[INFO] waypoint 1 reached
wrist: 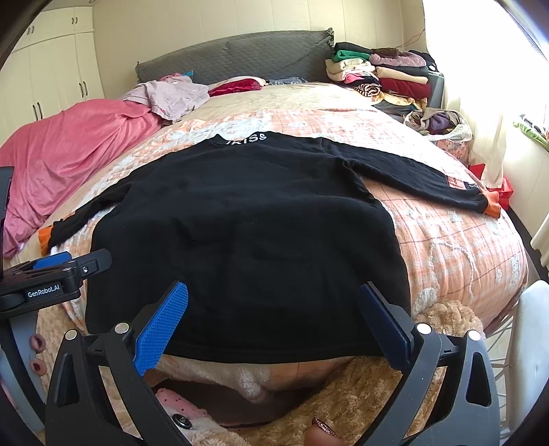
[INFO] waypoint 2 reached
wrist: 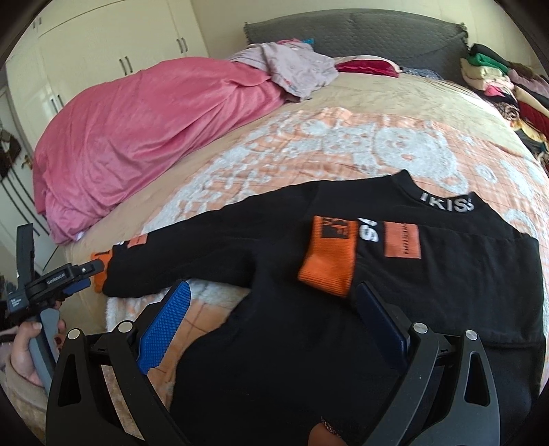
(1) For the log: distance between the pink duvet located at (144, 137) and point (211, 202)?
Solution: Approximately 282mm.
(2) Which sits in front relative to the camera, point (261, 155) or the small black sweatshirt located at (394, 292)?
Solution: The small black sweatshirt located at (394, 292).
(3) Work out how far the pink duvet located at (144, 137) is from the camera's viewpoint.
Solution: Approximately 408mm.
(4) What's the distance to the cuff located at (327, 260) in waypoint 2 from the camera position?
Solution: Approximately 198mm.
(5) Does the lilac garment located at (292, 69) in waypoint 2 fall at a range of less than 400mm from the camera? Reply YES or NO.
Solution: NO.
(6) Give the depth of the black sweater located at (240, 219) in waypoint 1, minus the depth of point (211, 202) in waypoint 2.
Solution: -95mm.
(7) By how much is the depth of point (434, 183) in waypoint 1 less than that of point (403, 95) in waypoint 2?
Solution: 316mm.
